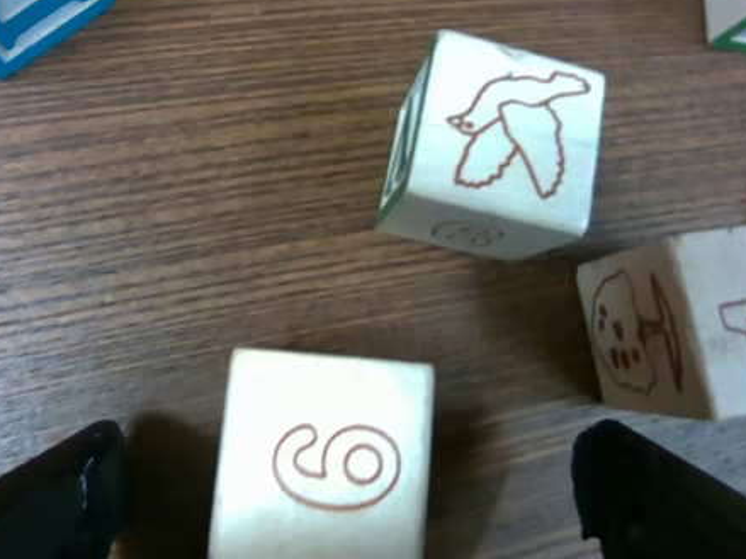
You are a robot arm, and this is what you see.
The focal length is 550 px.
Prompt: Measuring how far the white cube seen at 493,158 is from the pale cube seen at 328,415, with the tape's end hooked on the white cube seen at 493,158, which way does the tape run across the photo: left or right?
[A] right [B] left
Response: [B] left

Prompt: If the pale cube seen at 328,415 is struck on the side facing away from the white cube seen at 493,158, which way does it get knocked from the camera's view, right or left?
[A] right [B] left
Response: [A] right

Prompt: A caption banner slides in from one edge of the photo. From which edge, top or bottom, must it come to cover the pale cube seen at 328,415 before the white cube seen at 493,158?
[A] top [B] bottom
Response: [B] bottom

